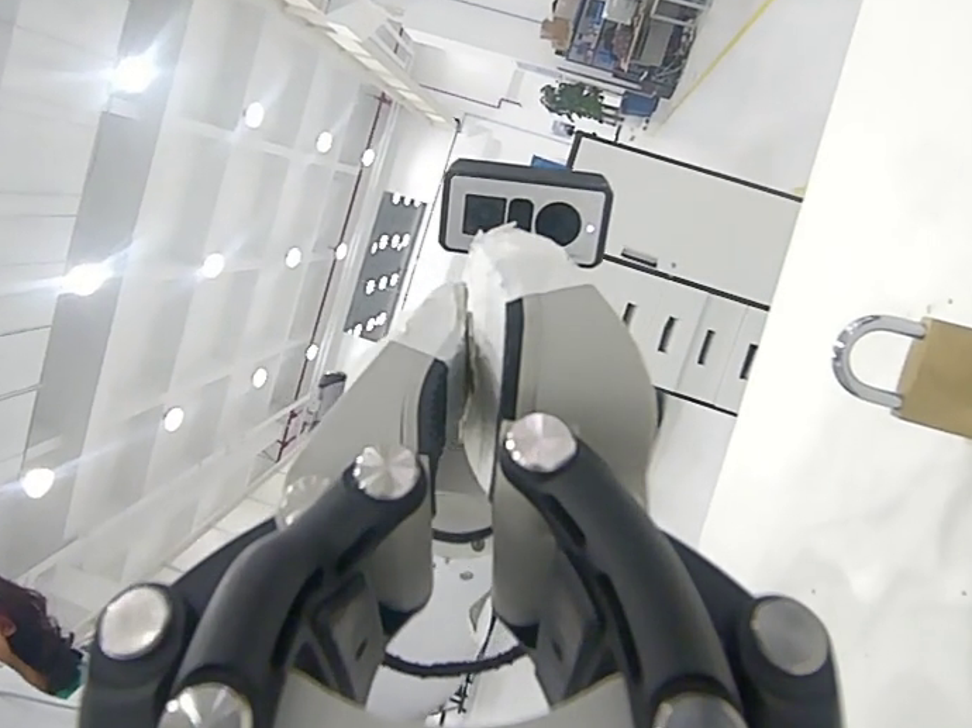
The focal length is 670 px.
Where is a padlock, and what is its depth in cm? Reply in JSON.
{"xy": [944, 379], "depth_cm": 27.3}
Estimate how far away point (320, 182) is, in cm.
647.6
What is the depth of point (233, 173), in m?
5.359
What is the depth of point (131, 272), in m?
4.494
